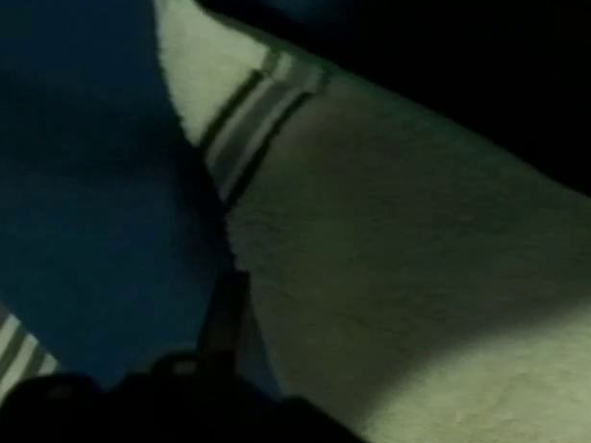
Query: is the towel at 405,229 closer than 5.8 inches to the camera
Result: no
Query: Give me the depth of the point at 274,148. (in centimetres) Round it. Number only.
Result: 18
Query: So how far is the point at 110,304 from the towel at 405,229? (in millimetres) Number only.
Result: 112
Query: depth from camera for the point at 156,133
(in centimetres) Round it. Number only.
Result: 21
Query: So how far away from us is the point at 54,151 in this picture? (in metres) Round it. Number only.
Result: 0.22
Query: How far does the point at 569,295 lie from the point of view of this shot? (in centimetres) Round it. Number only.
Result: 19
